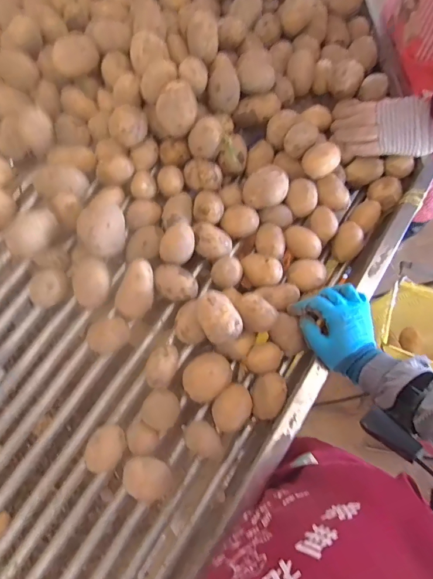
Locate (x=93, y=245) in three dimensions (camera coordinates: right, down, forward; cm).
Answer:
(-18.8, -6.5, 55.5)

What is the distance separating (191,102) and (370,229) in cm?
36.6

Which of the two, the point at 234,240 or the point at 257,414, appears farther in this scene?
the point at 234,240

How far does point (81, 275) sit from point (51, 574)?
421mm

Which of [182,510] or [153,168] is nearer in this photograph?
[182,510]

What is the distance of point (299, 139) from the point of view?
63.2 cm

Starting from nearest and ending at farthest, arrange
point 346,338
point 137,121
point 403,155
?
point 346,338, point 137,121, point 403,155

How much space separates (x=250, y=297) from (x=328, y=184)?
10.47 inches

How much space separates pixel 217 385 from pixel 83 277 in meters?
0.261

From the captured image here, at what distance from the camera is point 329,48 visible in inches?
30.11

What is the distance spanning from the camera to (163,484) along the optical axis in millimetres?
474

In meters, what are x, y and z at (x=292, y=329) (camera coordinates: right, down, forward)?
(0.115, 0.062, 0.553)

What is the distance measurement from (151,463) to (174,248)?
31.1 centimetres

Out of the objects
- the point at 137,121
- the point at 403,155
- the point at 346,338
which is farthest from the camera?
the point at 403,155

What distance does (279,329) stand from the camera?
559 millimetres

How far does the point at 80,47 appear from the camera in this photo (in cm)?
64.7

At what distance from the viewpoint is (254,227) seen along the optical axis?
0.624 m

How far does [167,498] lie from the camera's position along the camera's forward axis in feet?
1.671

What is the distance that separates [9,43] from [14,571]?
85.4 centimetres

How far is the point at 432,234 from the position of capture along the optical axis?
1.688 m

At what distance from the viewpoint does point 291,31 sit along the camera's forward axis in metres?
0.767

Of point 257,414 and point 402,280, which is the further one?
point 402,280

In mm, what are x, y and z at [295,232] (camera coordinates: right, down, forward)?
(132, -93, 628)
